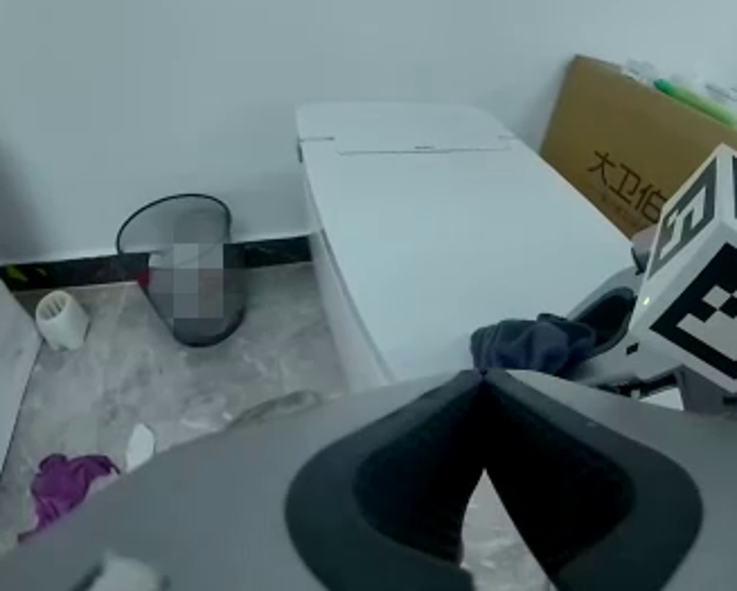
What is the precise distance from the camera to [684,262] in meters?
0.090

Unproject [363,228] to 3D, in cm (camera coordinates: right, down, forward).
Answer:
(-0.6, -6.8, 35.8)

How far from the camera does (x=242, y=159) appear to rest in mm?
752

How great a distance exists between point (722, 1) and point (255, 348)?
1.864 metres

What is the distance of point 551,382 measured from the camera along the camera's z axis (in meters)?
0.096

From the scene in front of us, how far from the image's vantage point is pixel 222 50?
22.28 inches

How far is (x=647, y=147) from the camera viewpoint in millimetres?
517

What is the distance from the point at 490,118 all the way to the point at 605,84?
351 millimetres

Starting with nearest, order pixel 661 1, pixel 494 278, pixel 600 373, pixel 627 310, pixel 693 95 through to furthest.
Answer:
pixel 600 373, pixel 627 310, pixel 494 278, pixel 693 95, pixel 661 1

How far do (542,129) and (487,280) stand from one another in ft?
2.564

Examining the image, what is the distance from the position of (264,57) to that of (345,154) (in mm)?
353

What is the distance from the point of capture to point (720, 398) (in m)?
0.110

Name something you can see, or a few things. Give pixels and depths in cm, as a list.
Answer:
- lid (429, 215): 37.9 cm
- cloth (533, 343): 20.9 cm

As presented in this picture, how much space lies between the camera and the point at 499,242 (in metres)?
0.356

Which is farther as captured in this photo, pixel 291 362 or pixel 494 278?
pixel 291 362

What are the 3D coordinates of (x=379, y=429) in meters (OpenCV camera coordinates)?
(0.002, 0.032, 0.084)

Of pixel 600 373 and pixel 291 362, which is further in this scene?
pixel 291 362

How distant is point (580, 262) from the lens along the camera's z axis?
0.339 meters
